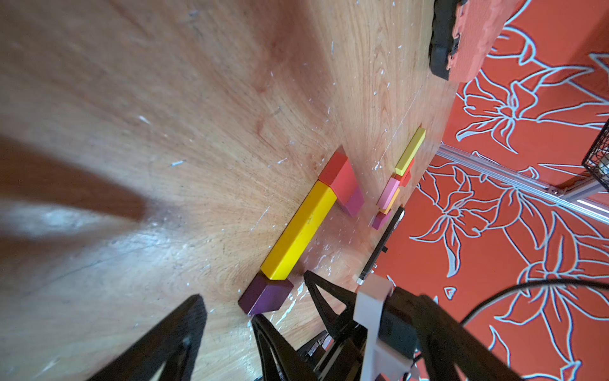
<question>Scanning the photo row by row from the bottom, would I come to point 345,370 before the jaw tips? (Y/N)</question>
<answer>Y</answer>
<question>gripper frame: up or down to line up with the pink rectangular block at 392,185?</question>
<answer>down</answer>
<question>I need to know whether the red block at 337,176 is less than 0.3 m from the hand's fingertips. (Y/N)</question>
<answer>Y</answer>
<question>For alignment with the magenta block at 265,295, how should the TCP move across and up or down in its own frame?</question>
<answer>0.037 m left, 0.076 m down</answer>
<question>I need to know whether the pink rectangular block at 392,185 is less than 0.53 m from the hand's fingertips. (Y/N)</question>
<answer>Y</answer>
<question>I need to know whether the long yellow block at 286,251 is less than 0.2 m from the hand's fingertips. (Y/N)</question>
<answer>Y</answer>
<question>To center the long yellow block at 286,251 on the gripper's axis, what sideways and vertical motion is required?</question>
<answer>0.018 m left, 0.044 m down</answer>
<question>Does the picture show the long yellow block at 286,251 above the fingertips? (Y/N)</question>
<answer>Y</answer>
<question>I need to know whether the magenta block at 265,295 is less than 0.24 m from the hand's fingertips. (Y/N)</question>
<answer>Y</answer>
